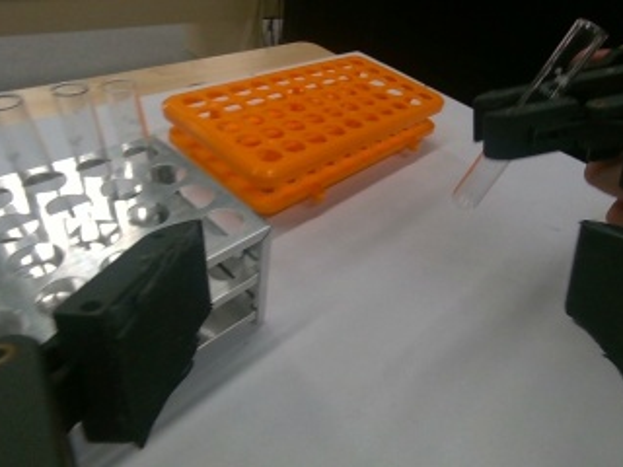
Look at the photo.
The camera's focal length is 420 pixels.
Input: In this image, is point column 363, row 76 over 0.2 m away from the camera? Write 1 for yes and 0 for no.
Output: 1
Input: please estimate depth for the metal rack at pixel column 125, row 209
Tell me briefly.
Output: About 0.198 m from the camera.
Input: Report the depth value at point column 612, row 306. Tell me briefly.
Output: Roughly 0.078 m.
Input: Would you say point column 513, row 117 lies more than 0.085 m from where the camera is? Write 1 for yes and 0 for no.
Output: 1
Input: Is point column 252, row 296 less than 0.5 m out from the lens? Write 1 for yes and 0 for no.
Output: 1
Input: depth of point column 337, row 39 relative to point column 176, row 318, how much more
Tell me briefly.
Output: About 1.321 m.
